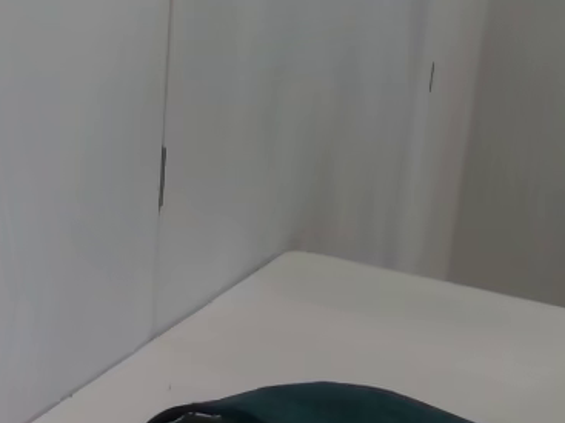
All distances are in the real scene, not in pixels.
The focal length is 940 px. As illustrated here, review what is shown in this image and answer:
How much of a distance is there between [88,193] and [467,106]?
100.1cm

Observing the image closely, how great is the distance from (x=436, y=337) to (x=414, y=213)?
525mm

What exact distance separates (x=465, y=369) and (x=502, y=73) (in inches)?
33.46

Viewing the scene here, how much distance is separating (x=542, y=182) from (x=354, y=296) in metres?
0.737

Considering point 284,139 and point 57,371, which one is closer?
point 57,371

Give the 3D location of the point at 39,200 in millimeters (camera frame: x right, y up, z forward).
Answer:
(-132, 6, 507)

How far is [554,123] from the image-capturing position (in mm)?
1449

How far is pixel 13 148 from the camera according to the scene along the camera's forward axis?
0.475 m

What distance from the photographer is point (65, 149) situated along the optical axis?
51.7 cm

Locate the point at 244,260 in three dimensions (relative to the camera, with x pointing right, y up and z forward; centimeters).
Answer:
(-3.3, -4.2, 79.2)

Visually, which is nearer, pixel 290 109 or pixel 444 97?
pixel 290 109

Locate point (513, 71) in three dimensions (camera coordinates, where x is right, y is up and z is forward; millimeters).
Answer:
(356, 217, 1461)

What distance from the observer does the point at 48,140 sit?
501 millimetres

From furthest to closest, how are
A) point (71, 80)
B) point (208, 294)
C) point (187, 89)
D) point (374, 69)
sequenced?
point (374, 69), point (208, 294), point (187, 89), point (71, 80)

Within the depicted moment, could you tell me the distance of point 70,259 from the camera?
1.795ft

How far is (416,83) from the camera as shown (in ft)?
3.772

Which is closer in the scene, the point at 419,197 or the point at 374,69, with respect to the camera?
the point at 374,69

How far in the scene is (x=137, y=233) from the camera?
612 mm

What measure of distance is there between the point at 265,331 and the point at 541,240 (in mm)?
873

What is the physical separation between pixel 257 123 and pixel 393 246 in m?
0.506

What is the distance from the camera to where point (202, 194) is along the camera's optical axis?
2.246ft

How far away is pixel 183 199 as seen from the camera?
0.661 meters

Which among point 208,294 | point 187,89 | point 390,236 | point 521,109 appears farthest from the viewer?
point 521,109
